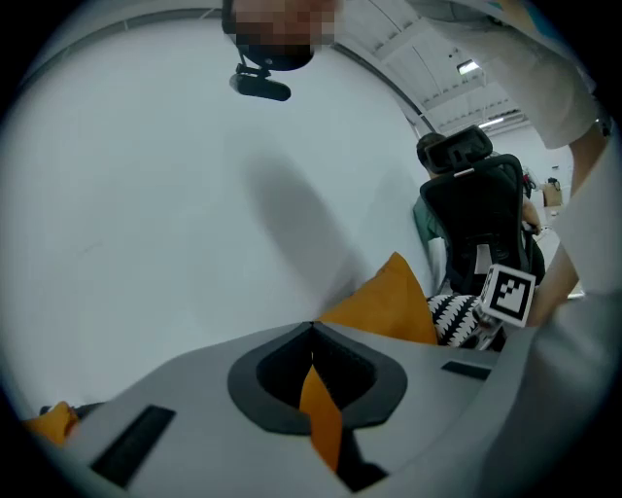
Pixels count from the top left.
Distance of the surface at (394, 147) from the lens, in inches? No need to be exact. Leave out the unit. 32
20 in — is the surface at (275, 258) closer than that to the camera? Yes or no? Yes
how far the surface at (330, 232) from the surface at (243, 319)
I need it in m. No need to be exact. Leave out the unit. 0.34
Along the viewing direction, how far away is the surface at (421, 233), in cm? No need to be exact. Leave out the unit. 82
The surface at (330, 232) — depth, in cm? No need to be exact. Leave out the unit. 46
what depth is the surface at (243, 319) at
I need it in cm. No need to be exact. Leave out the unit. 31
